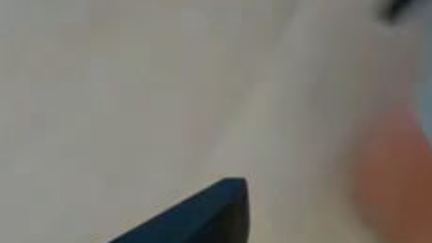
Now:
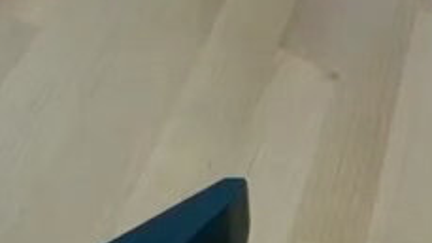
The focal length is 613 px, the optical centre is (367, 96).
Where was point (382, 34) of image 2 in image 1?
out of view
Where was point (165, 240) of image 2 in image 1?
on the gripper
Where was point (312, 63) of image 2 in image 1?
out of view
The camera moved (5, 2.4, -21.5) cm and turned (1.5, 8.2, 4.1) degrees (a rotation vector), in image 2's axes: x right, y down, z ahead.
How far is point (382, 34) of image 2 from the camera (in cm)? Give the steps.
Same point in image 1: out of view, so can't triangulate
Depth by eye ≈ 47.9 cm
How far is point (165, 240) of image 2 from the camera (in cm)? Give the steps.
Same point in image 1: it moves with the camera, so can't triangulate
Depth by eye ≈ 7.9 cm
